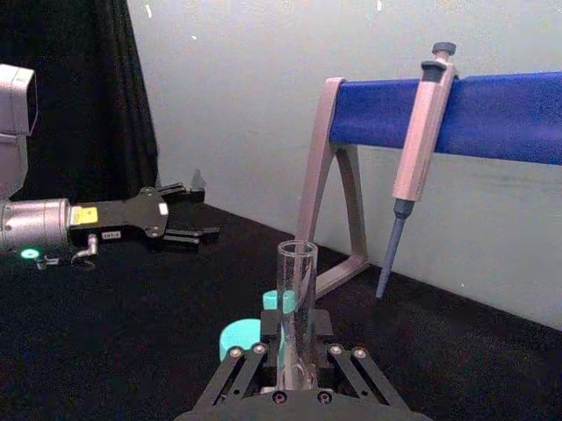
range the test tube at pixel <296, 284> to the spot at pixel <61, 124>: 93.3cm
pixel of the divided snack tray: Not in view
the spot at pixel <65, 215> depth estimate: 33.9cm
